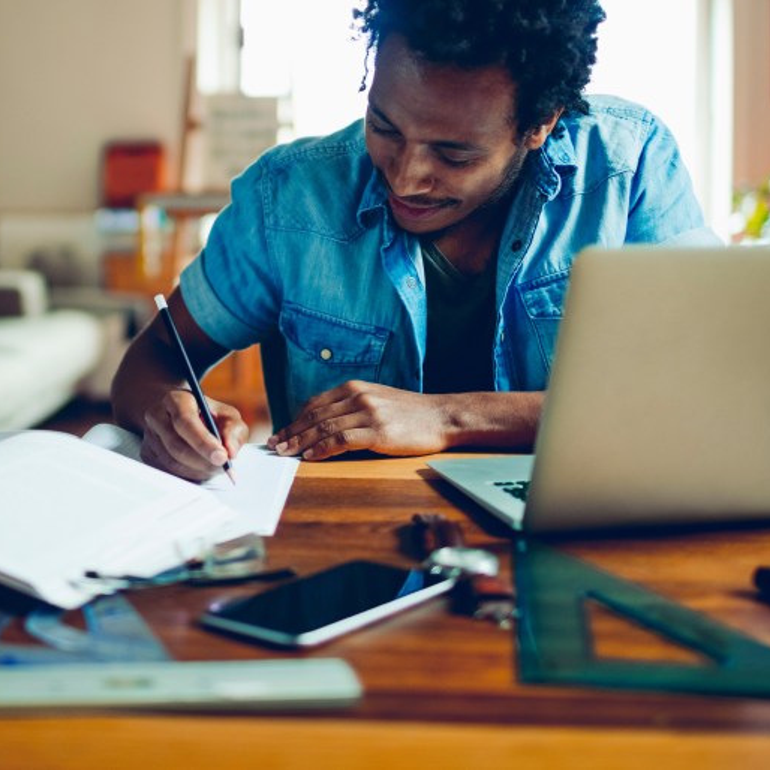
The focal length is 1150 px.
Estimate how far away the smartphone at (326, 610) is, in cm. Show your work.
Edge pixels: (198, 623), (454, 579)
Actual span across the view ≈ 16.7 cm
Span in the image = √((454 − 198)² + (623 − 579)²) = 260 px
Distance = focal length × actual span / span in the image = 1150 × 16.7 / 260 = 73.9 cm
